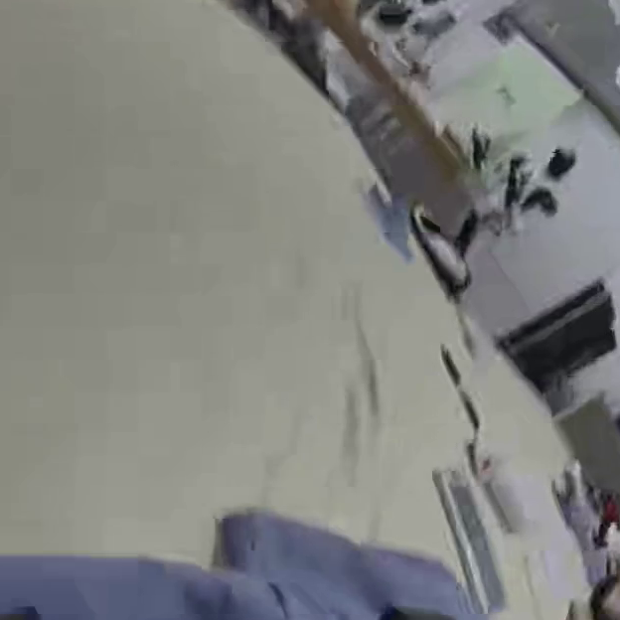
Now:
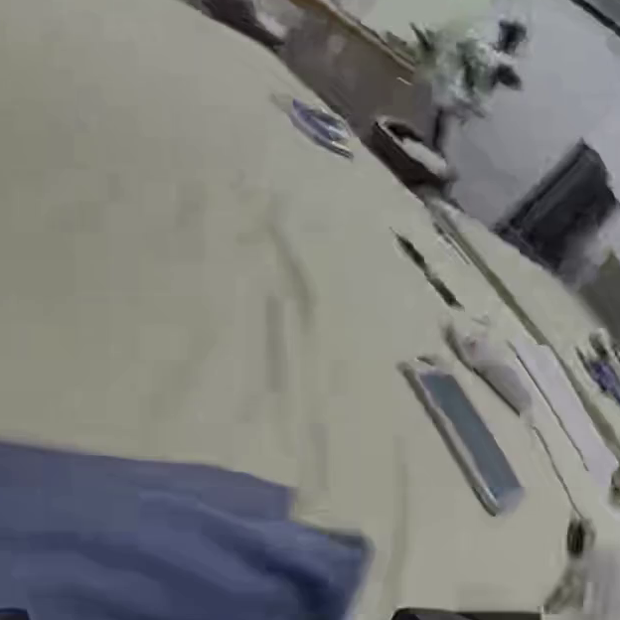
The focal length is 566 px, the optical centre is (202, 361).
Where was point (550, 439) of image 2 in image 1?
[533, 564]
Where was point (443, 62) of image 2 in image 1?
[490, 171]
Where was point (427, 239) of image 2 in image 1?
[461, 353]
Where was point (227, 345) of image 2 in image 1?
[316, 424]
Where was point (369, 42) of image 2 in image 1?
[426, 132]
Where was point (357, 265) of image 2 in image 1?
[408, 366]
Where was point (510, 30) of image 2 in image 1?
[561, 157]
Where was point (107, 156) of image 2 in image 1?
[235, 210]
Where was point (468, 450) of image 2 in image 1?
[474, 561]
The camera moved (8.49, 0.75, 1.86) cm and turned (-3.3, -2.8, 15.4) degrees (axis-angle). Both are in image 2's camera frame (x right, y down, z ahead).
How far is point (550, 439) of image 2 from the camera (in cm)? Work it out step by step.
Match in image 1: (533, 564)
Lens distortion: too large to triangulate
Depth by eye ≈ 57.8 cm
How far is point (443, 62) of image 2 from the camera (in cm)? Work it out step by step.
Match in image 1: (490, 171)
Lens distortion: too large to triangulate
Depth by eye ≈ 360.9 cm
